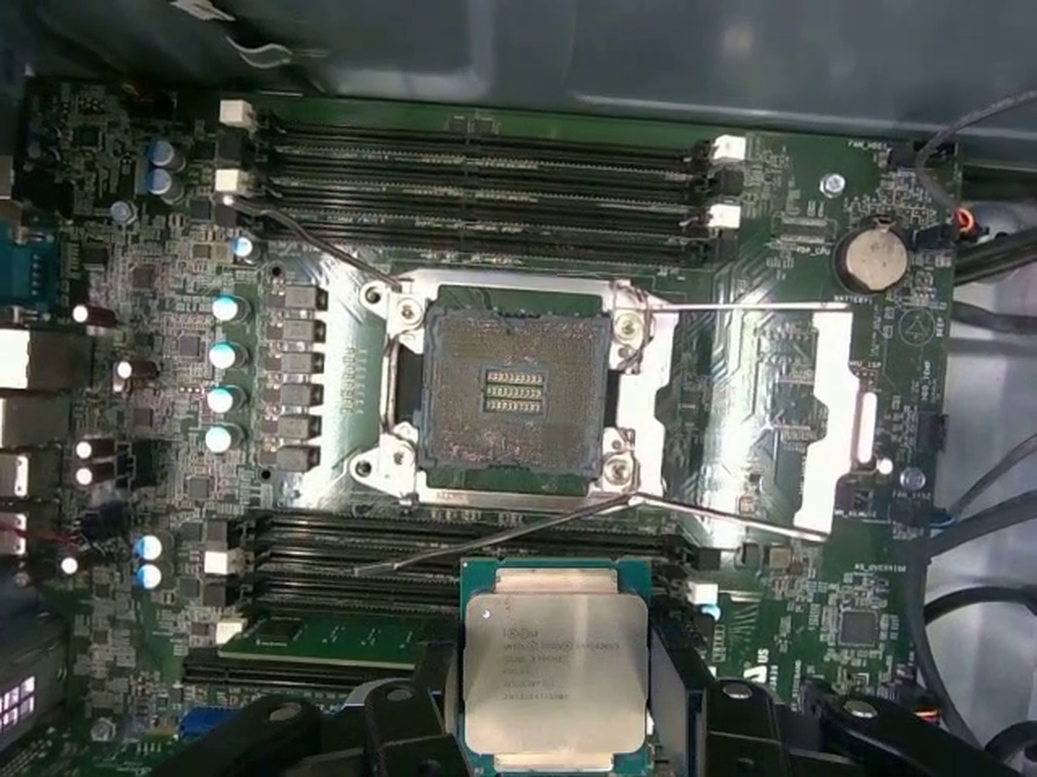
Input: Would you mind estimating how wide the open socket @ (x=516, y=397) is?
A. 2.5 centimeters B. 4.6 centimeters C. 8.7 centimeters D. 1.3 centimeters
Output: C
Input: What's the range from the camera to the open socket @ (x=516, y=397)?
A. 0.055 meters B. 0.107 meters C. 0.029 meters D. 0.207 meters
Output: D
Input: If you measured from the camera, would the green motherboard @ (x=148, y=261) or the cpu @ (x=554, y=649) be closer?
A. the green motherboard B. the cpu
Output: B
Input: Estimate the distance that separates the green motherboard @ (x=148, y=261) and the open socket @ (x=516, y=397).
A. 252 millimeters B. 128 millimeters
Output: B
